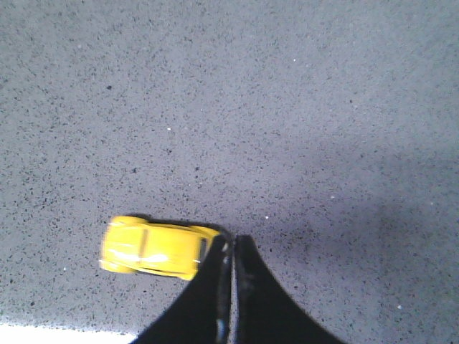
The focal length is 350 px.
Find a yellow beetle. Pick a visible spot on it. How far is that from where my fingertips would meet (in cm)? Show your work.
Where the fingertips would meet: at (234, 259), depth ≈ 11.7 cm
Yellow beetle: at (136, 245), depth ≈ 28.8 cm
Ahead = object depth − fingertip depth = 28.8 − 11.7 = 17.1 cm
Right of the fingertips ≈ -7.9 cm
Down from the fingertips ≈ 3.5 cm
Total distance = √(ahead² + right² + down²) = √(17.1² + (-7.9)² + 3.5²) = 19.2 cm
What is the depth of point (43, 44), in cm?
37.2
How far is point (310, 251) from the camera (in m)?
0.338
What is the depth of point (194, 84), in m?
0.375
